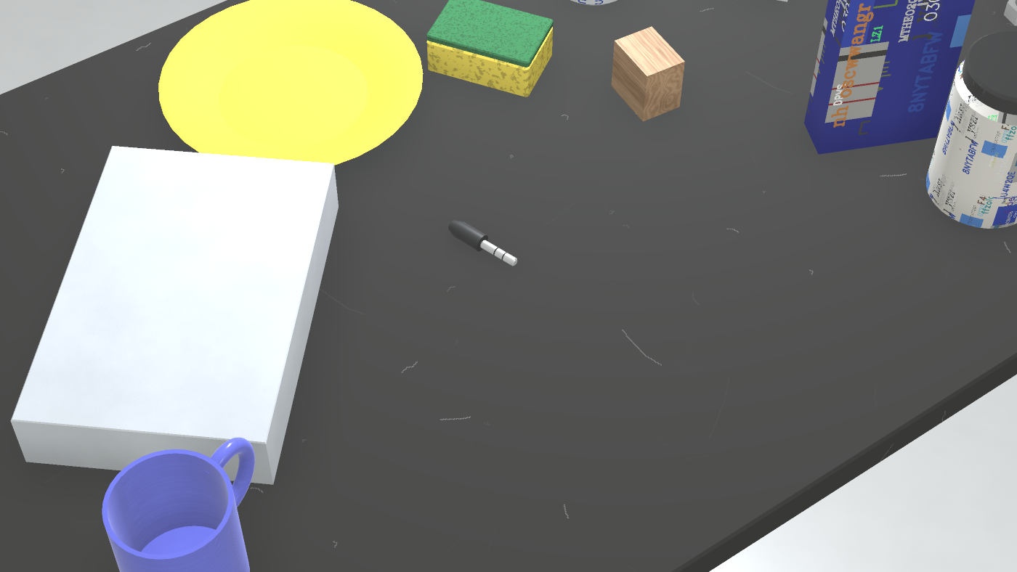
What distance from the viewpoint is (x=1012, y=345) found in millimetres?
1140

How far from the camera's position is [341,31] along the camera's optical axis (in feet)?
4.37

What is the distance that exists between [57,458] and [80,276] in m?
0.13

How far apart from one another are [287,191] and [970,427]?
1167 mm

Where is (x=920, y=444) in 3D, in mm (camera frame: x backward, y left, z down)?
(-2030, -504, 194)

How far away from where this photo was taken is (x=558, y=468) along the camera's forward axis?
1072mm

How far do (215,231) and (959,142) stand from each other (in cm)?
52.2

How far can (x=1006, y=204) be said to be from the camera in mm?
1183

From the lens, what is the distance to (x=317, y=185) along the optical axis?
1.17 meters

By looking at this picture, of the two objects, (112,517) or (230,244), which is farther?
(230,244)

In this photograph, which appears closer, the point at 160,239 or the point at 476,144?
the point at 160,239

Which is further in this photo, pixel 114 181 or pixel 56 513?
pixel 114 181

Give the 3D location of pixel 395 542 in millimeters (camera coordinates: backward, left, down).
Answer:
(-1035, 70, 160)

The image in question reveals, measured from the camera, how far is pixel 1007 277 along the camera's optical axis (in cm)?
118.0

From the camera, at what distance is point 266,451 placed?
1033mm

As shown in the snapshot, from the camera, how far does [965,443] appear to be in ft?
6.66

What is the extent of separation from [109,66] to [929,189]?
64.3cm
